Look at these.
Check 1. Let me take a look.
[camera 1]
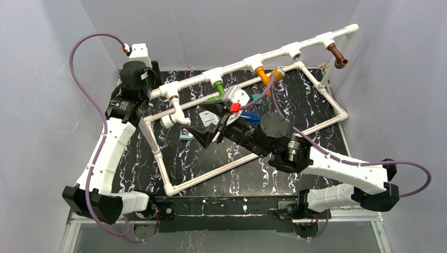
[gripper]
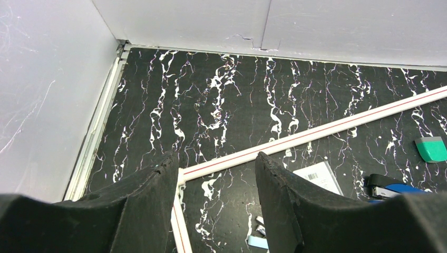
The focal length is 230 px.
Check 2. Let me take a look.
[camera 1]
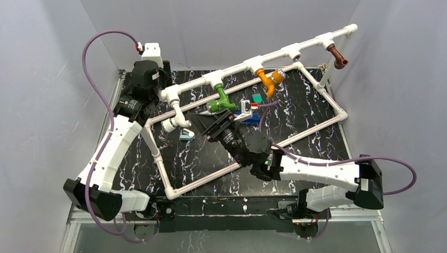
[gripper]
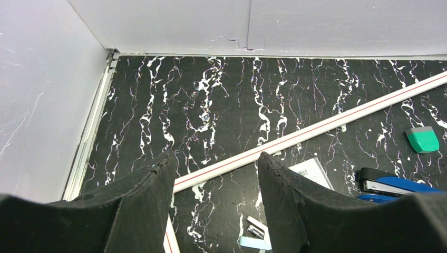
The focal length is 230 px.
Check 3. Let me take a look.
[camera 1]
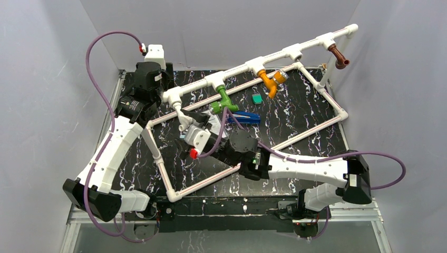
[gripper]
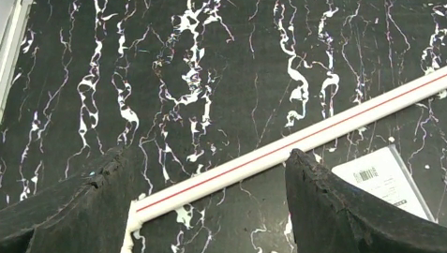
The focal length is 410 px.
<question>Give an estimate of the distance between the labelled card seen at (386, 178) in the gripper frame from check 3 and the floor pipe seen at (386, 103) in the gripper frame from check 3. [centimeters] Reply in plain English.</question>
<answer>Estimated: 8.7 centimeters.</answer>
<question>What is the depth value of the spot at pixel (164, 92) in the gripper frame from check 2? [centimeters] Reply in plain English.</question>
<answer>56.6 centimeters.</answer>
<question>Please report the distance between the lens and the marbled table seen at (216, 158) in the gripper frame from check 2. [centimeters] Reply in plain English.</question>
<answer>Maybe 49.3 centimeters.</answer>
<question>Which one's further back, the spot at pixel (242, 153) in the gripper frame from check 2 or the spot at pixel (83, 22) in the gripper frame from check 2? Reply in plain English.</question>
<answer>It would be the spot at pixel (83, 22) in the gripper frame from check 2.</answer>
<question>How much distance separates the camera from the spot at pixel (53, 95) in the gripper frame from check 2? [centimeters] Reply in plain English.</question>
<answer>Its depth is about 48.3 centimeters.</answer>
